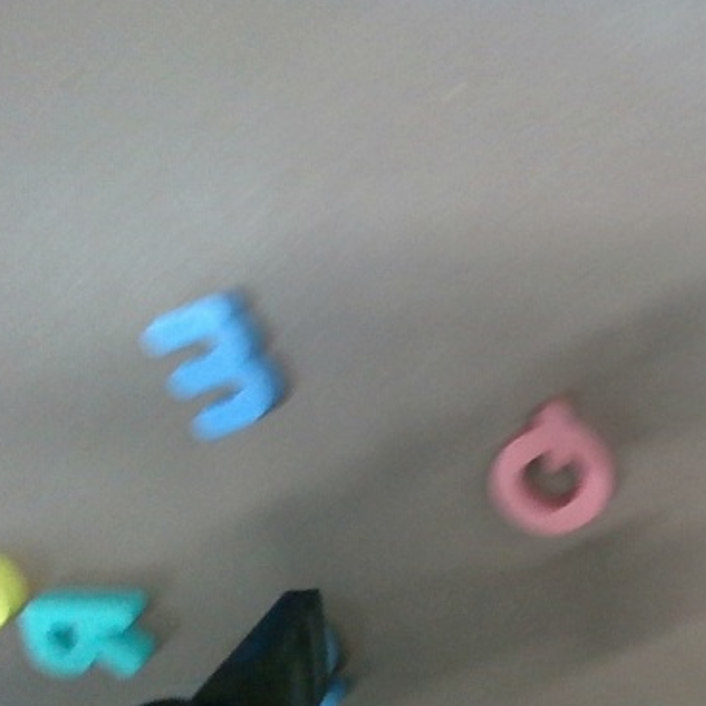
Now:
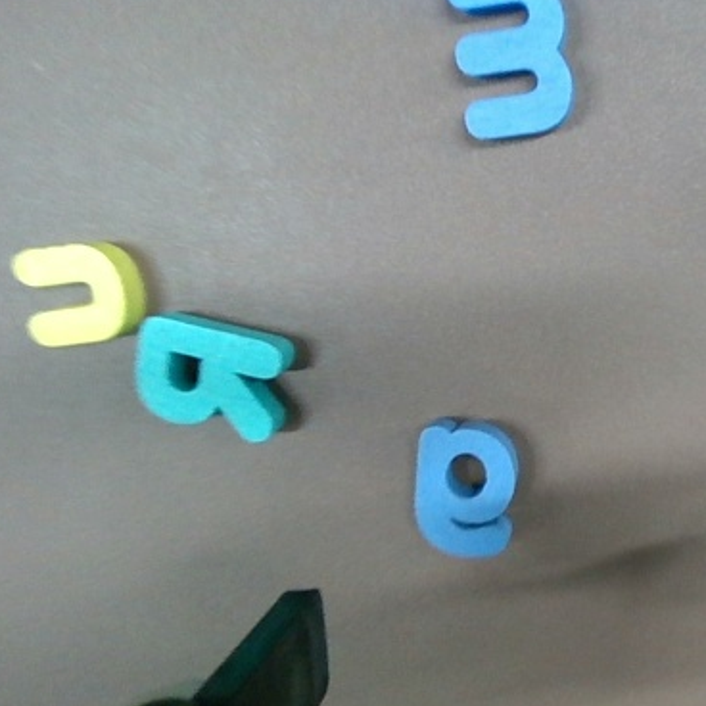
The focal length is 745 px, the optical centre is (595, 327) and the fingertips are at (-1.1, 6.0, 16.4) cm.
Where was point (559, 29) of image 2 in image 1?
[241, 346]
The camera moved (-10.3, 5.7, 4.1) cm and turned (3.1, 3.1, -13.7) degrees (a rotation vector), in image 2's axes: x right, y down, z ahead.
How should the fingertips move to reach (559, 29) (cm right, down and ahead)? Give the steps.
Same point in image 1: (241, 346)
Lens distortion: small
With the camera's turn undone = (241, 346) rotated by (-3.1, -3.1, 13.7) degrees = (192, 295)
Shift in x = 192 − 559 = -367 px
Pixels from centre = 192 − 595 = -403 px
Depth = (focal length × move right − pixels from centre × move ahead) / shift = (745 × (-10.3) − (-403) × 4.1) / (-367) = (-7673.5 − (-1652.3)) / (-367) = -6021.2 / (-367) = 16.4 cm
Right of the camera = (x − centre x) × depth / focal length = (559 − 595) × 16.4 / 745 = -0.8 cm
Down from the camera = (y − centre y) × depth / focal length = (29 − 327) × 16.4 / 745 = -6.6 cm
From the fingertips = (right, down, depth) − fingertips = (-0.8, -6.6, 16.4) − (-1.1, 6.0, 16.4) = (0.3, -12.6, 0.0) cm
If I closed now, would that point be between the fingertips? no
